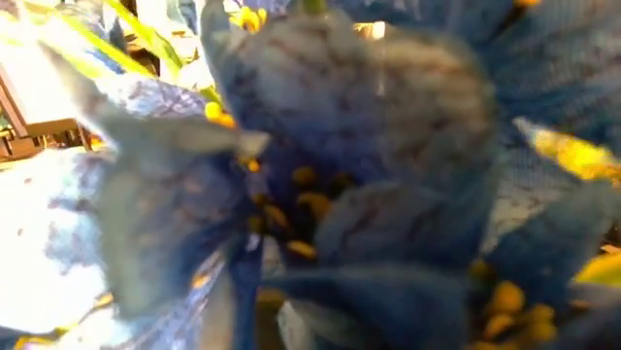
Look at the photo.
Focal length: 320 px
Operator: camera to the spot at pixel 16,102 distance pls
Round it.
Robot: 0.45 m from the camera.
Operator: What's the camera's distance to the spot at pixel 25,99? Round it.
Robot: 0.46 m.
Operator: Taking 0.3 m as the threshold, is the spot at pixel 38,102 beyond it from the camera? Yes or no?
Robot: Yes
Operator: Let me check the distance from the spot at pixel 16,102 to the spot at pixel 38,102. Round it.
Robot: My estimate is 0.03 m.
